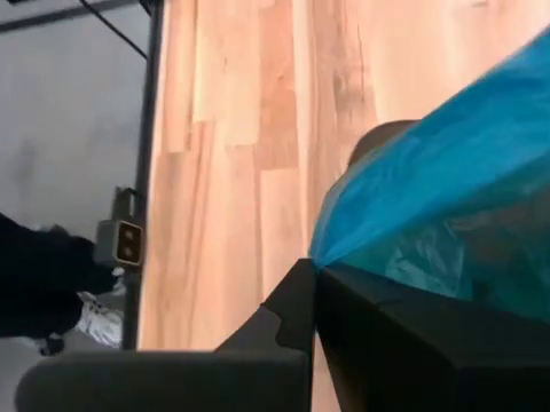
**Question:** Based on this photo, what's the distance between the point at (83, 192) and the point at (44, 219) in cm? Use a full sentence.
**Answer:** The distance separating the point at (83, 192) and the point at (44, 219) is roughly 19.4cm.

**Question:** Depth reading at the point at (171, 172) in cm? Use a full sentence.
**Answer:** The distance from the camera to the point at (171, 172) is 45.1cm.

**Question:** Can you see whether the point at (44, 219) or the point at (430, 29) is farther from the camera? Use a full sentence.
**Answer:** Of the point at (44, 219) and the point at (430, 29), the more distant from the viewpoint is the point at (44, 219).

**Question:** Tell me the depth offset from the point at (124, 191) to the point at (83, 192). In cm, please. Use a full sentence.
**Answer:** Along the viewing axis, the point at (83, 192) lies beyond the point at (124, 191) by 102.1cm.

**Question:** i need the depth for the point at (131, 274)
In cm, please. Use a full sentence.
**Answer:** The range from the camera to the point at (131, 274) is 42.2cm.

**Question:** Range to the point at (173, 95) in cm? Use a full sentence.
**Answer:** In camera coordinates, the point at (173, 95) has a depth of 48.2cm.

